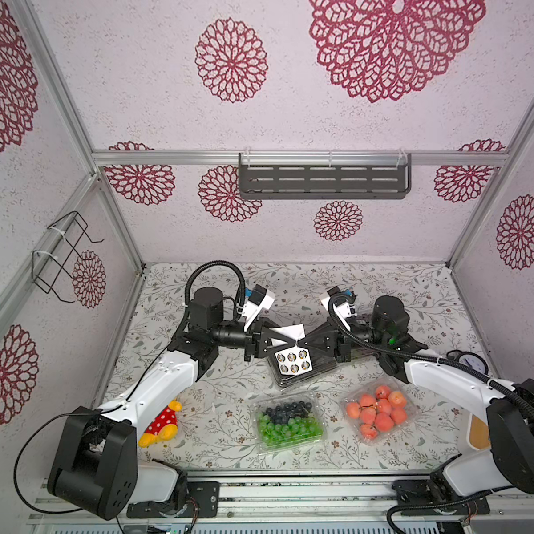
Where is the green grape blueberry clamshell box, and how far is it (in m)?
(285, 423), 0.824 m
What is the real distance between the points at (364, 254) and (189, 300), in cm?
82.6
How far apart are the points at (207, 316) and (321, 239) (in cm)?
70.2
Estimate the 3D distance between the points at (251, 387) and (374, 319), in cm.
43.6
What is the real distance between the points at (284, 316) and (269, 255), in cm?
28.2
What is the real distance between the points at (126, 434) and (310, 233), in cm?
91.7
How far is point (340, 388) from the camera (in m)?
0.933
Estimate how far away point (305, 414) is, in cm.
85.4
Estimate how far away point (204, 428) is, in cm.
86.0
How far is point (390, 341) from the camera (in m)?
0.660
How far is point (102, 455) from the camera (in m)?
0.418
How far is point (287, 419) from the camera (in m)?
0.815
